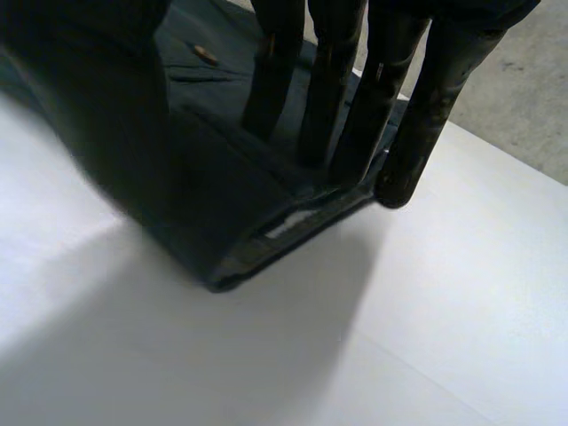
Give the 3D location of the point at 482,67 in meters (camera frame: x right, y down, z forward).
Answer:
(0.311, -0.219, 0.534)

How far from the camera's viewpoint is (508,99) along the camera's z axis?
0.538 meters

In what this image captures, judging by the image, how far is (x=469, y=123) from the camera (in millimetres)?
572

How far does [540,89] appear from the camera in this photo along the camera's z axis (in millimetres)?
517

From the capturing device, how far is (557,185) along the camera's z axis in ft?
1.705

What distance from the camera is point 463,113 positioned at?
1.869 feet

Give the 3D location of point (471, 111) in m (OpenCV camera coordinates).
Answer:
(0.310, -0.161, 0.565)

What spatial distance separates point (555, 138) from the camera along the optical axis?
0.535 meters

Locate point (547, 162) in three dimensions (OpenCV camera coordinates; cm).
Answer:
(42.4, -7.5, 55.2)

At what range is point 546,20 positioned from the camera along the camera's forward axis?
0.484m

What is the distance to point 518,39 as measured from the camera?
1.652 ft

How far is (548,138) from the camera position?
53.8 centimetres
